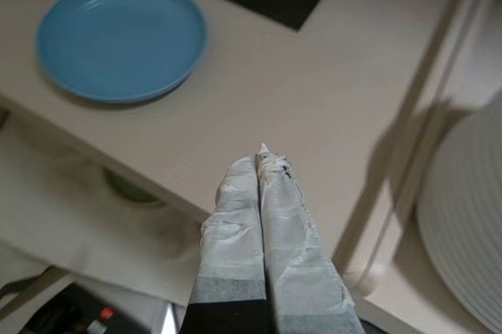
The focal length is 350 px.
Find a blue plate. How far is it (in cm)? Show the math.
Location: (121, 34)
Endpoints: (36, 45), (205, 45)
Apparent span = 205 - 36 = 169 px
True span ~ 18.6 cm
Depth = focal length * true span / apparent span = 350 * 18.6 / 169 = 38.5 cm
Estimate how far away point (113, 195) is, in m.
0.782
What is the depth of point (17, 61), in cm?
38.8
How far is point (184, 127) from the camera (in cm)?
36.4
